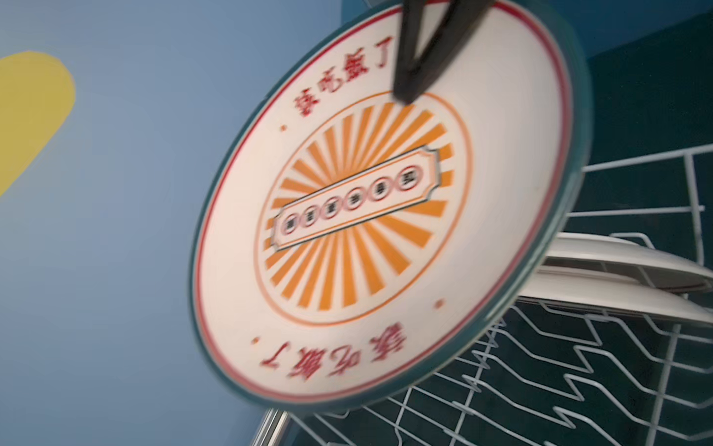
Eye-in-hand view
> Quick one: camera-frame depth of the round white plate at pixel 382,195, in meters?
The camera sees the round white plate at pixel 382,195 at a depth of 0.162 meters.
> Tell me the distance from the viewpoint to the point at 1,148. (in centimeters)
Along the camera's viewing axis, the point at 1,148 is 32.9 centimeters out.
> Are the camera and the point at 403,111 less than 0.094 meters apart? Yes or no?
No.
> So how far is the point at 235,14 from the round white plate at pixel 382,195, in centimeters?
The Euclidean distance from the point at 235,14 to the round white plate at pixel 382,195 measures 45.2 centimeters.
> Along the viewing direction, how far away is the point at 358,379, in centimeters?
The point at 358,379 has a depth from the camera of 10.4 centimeters.
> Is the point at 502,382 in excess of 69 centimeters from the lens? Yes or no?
No.
